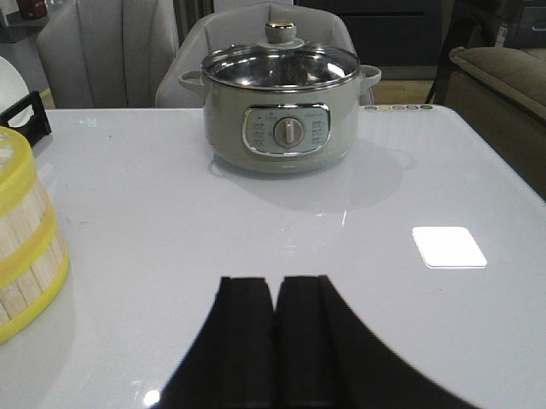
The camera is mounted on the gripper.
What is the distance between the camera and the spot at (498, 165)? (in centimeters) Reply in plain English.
It's about 65.8 centimeters away.
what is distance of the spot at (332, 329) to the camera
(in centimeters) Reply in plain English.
I'd estimate 9.1 centimeters.
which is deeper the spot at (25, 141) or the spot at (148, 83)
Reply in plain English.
The spot at (148, 83) lies farther out.
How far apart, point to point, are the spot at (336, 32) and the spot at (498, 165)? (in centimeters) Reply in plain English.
Roughly 47.2 centimeters.
